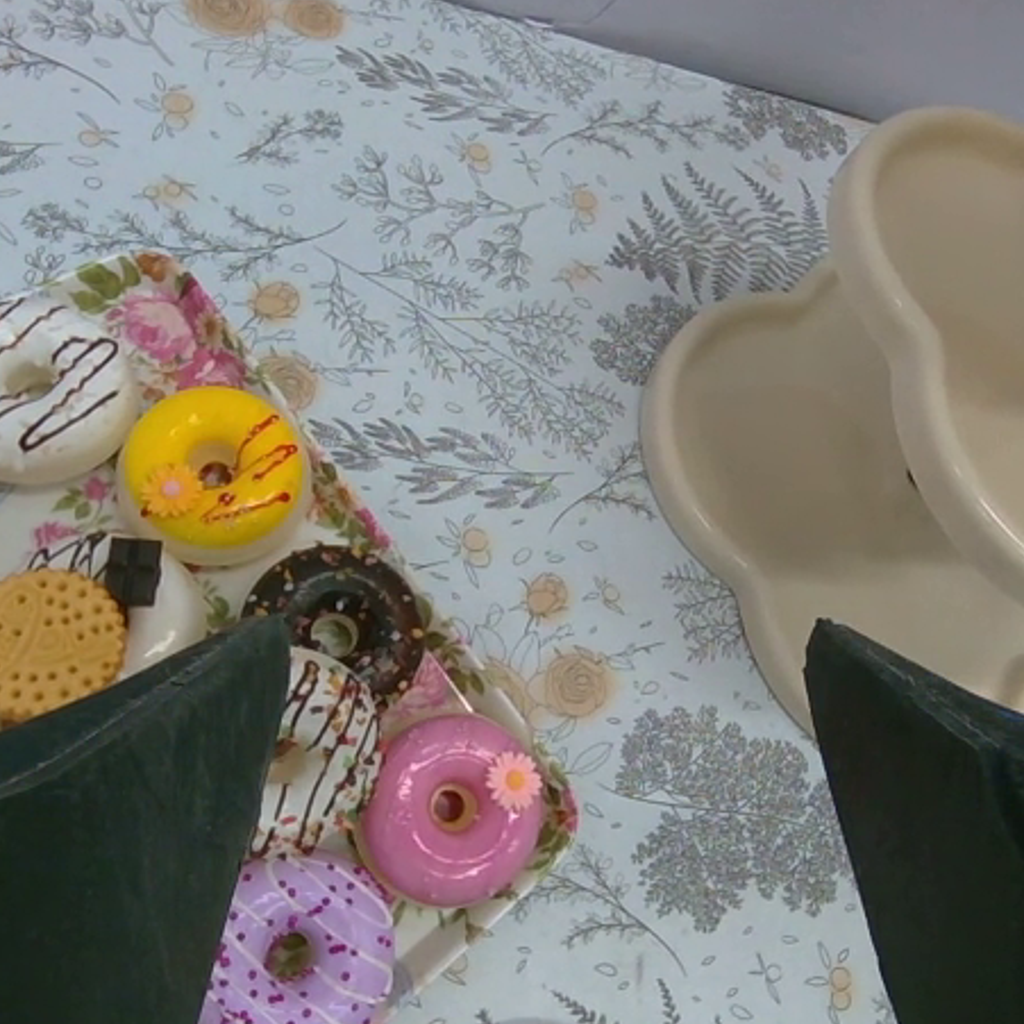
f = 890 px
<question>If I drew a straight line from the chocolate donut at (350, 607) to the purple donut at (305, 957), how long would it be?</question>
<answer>119 millimeters</answer>
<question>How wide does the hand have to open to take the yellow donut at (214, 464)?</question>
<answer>65 millimeters</answer>
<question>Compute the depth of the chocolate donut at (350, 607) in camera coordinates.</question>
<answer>324 millimeters</answer>
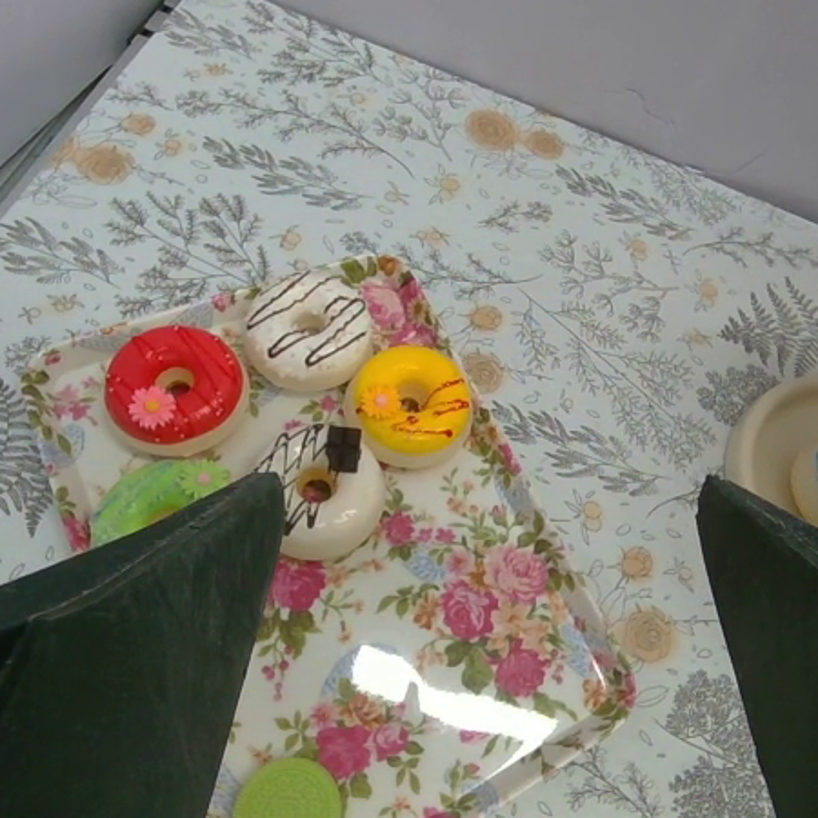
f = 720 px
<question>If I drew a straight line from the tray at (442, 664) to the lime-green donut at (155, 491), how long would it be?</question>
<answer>158 millimeters</answer>
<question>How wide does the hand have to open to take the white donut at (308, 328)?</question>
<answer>65 millimeters</answer>
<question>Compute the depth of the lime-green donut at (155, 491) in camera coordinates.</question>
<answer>322 millimeters</answer>
